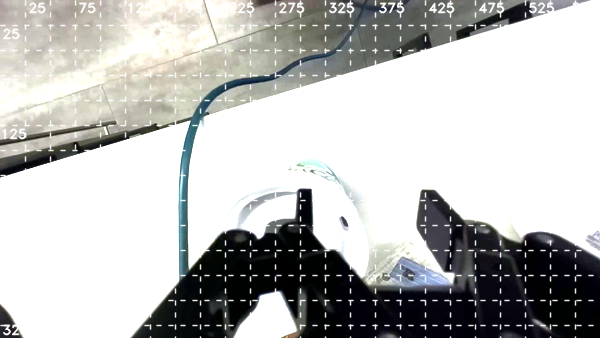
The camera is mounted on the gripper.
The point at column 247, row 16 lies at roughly 116.6 cm from the camera.
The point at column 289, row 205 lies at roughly 21.4 cm from the camera.
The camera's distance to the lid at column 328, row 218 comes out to 21.3 cm.
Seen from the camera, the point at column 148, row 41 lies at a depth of 122.8 cm.
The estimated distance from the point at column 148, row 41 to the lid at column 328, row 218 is 126.1 cm.
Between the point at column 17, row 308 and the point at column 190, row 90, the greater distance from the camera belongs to the point at column 190, row 90.
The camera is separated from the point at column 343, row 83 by 31.8 cm.
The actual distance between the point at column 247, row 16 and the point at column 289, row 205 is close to 111.1 cm.
